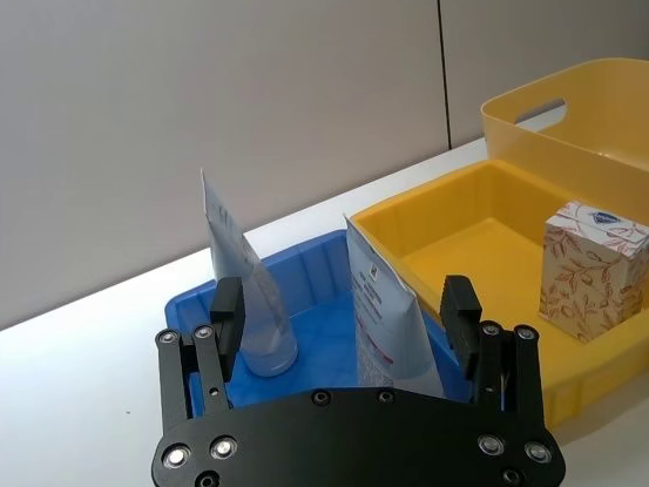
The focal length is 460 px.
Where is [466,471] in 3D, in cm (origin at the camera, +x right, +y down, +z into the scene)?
(3.3, 5.2, 10.6)

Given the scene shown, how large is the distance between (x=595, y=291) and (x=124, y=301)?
40.9 cm

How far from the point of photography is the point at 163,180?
0.461 metres

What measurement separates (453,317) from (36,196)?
0.402m

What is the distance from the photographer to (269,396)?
0.334 metres

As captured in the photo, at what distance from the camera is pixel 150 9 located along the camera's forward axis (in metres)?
0.387

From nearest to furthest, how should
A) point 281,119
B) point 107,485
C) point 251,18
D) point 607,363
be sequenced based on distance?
point 607,363
point 107,485
point 251,18
point 281,119

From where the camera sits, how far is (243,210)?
1.689ft

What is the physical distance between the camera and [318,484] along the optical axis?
0.340 feet

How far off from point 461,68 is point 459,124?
7.1 centimetres

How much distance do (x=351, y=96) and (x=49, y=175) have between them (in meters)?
0.310

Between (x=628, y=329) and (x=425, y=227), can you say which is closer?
(x=628, y=329)

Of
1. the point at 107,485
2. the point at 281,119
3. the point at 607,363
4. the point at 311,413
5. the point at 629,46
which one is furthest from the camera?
the point at 629,46

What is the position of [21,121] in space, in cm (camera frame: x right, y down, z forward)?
(-25.5, -10.3, 38.5)

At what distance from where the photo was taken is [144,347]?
40.5cm

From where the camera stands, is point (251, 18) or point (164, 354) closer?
point (164, 354)

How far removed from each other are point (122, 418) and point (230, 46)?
33.3 centimetres

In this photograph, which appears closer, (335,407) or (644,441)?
(335,407)

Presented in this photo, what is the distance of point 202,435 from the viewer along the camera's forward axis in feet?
0.377

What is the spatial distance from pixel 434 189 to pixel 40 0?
356 millimetres

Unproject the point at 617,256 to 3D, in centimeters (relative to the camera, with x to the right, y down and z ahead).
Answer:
(17.3, 0.8, 27.0)

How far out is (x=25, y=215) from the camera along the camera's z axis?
1.374 feet

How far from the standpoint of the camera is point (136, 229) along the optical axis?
0.472 metres
